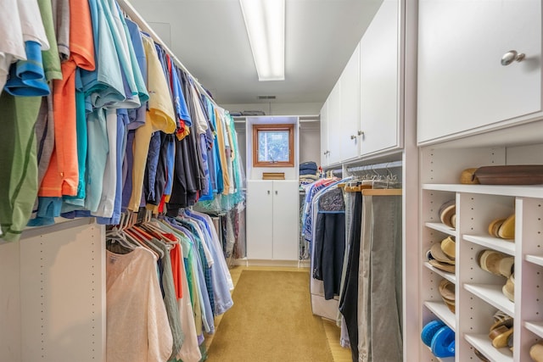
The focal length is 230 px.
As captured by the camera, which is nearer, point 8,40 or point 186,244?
point 8,40

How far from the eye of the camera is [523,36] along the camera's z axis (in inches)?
21.2

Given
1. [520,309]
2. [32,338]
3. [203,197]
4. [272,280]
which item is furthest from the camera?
[272,280]

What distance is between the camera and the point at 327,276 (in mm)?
1698

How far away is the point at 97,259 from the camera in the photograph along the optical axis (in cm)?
91

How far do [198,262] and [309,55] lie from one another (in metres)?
2.08

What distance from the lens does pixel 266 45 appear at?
190 cm

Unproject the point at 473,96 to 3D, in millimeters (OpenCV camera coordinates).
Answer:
(592, -249, 681)

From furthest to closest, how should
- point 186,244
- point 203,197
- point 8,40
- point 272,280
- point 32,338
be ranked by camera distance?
1. point 272,280
2. point 203,197
3. point 186,244
4. point 32,338
5. point 8,40

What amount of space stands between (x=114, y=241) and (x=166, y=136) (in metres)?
0.60

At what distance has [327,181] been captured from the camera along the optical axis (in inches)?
83.4

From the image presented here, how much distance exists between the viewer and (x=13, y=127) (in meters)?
0.51

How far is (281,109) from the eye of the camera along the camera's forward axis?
3654 mm

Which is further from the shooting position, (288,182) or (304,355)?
(288,182)

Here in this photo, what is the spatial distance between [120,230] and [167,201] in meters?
0.35

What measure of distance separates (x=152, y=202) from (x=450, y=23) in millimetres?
1304

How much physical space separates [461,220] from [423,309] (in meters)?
0.47

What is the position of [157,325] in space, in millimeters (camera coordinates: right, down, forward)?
(-499, 630, 1013)

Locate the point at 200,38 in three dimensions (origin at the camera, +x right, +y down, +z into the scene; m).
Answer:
(-0.62, -1.25, 2.03)

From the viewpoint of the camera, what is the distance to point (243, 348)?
170 cm

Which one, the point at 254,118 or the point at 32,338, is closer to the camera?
the point at 32,338

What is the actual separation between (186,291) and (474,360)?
1.25 meters

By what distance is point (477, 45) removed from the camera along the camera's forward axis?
0.66 m
